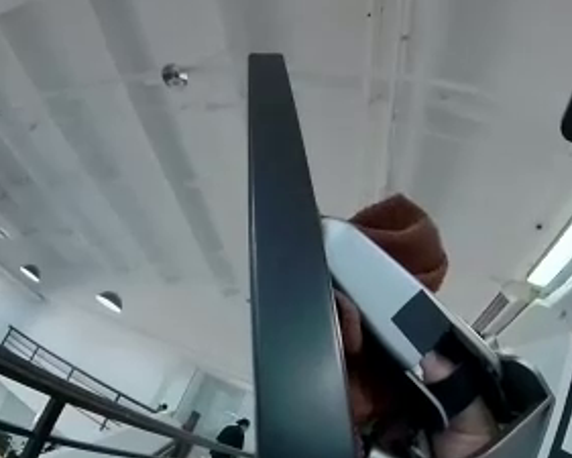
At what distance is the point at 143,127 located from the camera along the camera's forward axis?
3724 millimetres

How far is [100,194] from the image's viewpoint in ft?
15.328

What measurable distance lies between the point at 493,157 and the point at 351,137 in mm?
1252

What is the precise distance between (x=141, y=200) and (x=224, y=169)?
1.614 metres

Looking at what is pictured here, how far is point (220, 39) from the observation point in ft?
8.985

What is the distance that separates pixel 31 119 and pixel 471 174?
18.733 feet

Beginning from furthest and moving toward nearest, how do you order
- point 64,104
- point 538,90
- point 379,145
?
point 64,104 → point 379,145 → point 538,90

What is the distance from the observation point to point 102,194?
15.283 ft

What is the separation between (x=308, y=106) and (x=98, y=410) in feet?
9.229

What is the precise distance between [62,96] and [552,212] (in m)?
5.723

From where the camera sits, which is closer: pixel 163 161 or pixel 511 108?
pixel 511 108

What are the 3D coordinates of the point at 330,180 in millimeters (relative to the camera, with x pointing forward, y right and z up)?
(3330, 466, 522)

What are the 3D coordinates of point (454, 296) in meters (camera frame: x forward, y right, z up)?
(3.616, 2.175, -0.769)

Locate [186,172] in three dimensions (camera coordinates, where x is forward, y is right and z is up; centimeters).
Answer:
(407.2, -128.9, 77.7)

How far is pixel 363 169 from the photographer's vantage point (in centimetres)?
303.9

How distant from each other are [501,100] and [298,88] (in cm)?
165.7

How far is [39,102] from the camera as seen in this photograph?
12.489 feet

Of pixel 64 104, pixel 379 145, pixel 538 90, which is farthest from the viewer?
pixel 64 104

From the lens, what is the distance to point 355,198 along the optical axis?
131.06 inches

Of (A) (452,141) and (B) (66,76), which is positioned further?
(B) (66,76)

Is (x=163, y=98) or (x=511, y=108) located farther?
(x=163, y=98)

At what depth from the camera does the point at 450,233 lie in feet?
10.126

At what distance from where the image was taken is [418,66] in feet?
7.364
